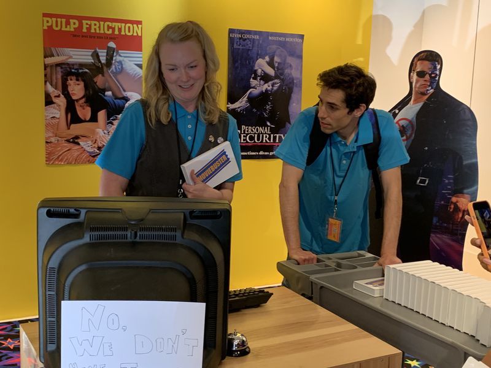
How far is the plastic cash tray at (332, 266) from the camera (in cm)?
172.8
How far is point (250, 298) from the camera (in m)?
1.376
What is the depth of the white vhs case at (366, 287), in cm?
155.0
